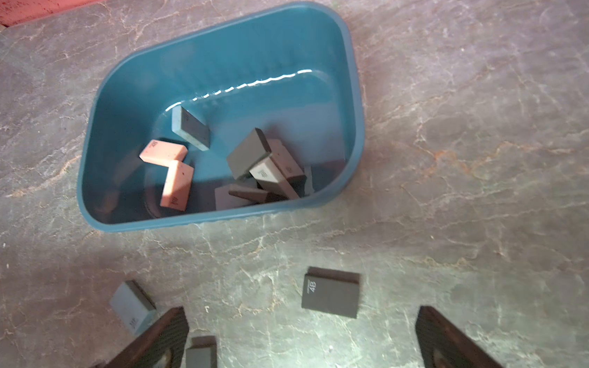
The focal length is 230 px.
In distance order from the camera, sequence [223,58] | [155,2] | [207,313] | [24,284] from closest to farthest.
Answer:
[207,313] → [223,58] → [24,284] → [155,2]

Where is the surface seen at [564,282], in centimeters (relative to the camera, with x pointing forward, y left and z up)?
(15.7, -18.9, -6.4)

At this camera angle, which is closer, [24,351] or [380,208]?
[380,208]

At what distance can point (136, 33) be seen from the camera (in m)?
0.355

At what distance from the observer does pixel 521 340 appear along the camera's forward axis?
155 mm

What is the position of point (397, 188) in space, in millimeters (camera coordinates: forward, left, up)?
(203, -90, -4)

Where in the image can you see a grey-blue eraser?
(133,307)

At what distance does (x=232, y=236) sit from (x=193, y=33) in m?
0.180

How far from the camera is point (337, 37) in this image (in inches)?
7.56

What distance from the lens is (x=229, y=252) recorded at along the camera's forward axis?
0.745 feet

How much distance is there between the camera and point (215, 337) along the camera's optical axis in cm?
21.0

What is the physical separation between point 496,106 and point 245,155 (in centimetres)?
22.3

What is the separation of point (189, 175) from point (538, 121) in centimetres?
32.0

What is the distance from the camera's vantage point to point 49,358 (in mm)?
247

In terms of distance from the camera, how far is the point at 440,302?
17.3 cm

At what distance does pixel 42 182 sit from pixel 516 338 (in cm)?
52.9

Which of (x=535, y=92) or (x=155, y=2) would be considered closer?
(x=535, y=92)

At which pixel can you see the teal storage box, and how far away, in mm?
[353, 93], 163 mm

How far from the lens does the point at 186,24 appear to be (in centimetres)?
33.2
